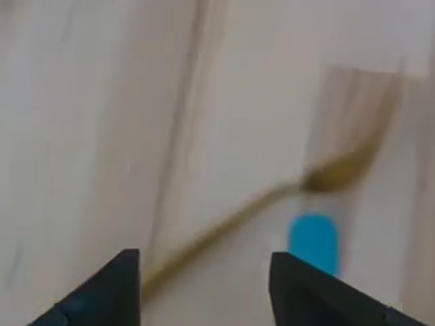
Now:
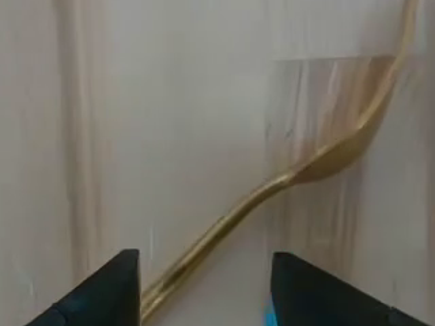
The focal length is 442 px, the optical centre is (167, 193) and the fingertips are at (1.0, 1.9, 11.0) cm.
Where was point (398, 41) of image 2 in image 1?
[409, 71]
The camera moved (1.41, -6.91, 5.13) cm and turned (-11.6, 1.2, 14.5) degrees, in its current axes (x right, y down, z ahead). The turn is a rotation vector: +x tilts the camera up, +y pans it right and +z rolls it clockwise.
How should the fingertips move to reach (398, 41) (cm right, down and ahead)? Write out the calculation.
Match in image 1: (409, 71)
Lens distortion: small
Corrected for the turn = (409, 71) rotated by (11.6, -1.2, -14.5) degrees = (367, -93)
Parallax in y = -93 - 41 = -134 px
Pixels from centre = -93 - 193 = -286 px
Depth = (focal length * move down - pixels from centre * move ahead) / parallax = (442 * (-6.91) - (-286) * 5.13) / (-134) = (-3054.22 - (-1467.18)) / (-134) = -1587.04 / (-134) = 11.8 cm
Right of the camera = (x - centre x) * depth / focal length = (398 - 167) * 11.8 / 442 = 6.2 cm
Down from the camera = (y - centre y) * depth / focal length = (41 - 193) * 11.8 / 442 = -4.1 cm
Offset = (right, down, depth) - fingertips = (6.2, -4.1, 11.8) - (1.0, 1.9, 11.0) = (5.2, -6.0, 0.8) cm
Between the fingers? no
